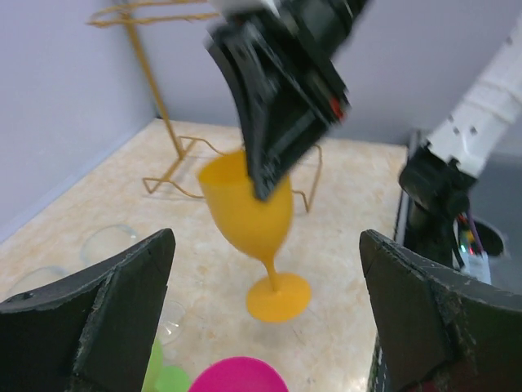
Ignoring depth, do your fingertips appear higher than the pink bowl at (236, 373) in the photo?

yes

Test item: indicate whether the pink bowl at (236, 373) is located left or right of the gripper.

left

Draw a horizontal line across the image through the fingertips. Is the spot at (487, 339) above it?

no

